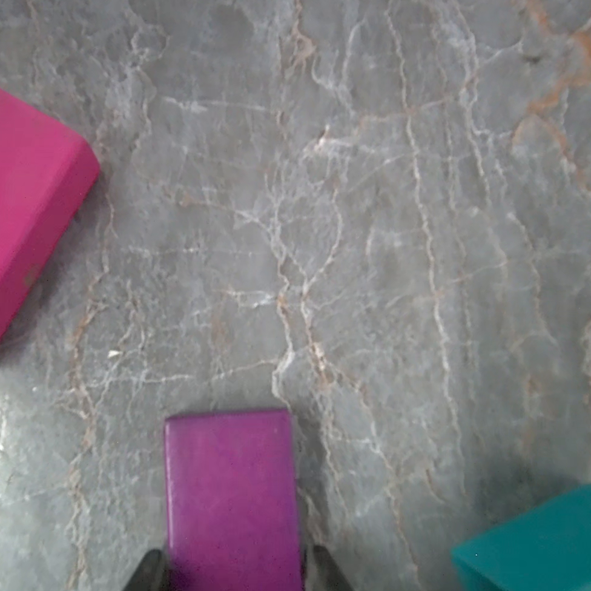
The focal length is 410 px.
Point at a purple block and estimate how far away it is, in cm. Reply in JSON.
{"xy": [233, 521], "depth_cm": 8.8}
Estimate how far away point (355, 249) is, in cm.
11.1
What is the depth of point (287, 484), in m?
0.09
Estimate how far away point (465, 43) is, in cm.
12.0
